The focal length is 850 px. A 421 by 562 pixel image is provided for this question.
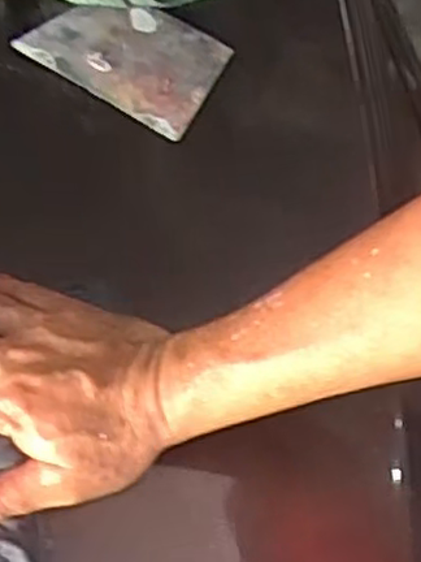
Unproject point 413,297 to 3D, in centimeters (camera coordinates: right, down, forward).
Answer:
(8.5, 0.7, 35.5)

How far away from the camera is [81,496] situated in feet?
1.408

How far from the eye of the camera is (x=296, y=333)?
0.390 metres

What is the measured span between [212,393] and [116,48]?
13.16 inches

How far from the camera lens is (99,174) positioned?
644 mm

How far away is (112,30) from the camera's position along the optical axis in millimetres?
657

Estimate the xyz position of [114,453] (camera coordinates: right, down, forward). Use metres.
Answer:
(-0.049, 0.088, 0.427)

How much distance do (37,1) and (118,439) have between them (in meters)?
0.411

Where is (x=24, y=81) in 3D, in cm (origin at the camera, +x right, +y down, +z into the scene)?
(-13.8, -14.7, 62.9)

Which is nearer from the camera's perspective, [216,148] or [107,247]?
[216,148]

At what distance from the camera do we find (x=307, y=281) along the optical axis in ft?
1.309

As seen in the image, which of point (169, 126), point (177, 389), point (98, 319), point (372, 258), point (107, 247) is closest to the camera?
point (372, 258)

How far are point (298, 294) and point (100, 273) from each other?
341 mm

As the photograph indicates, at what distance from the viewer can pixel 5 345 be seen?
447 millimetres

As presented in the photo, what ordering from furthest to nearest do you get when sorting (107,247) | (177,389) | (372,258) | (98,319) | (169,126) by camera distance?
(107,247) → (169,126) → (98,319) → (177,389) → (372,258)

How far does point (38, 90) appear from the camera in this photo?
62.8 cm

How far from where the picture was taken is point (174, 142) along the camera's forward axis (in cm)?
60.4

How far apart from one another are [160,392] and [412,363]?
12.9 centimetres

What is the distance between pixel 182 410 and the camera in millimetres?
424

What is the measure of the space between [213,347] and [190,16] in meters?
0.359

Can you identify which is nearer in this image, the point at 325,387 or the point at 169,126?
the point at 325,387

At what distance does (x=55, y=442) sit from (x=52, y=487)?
2.3cm

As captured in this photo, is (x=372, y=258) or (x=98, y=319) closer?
(x=372, y=258)
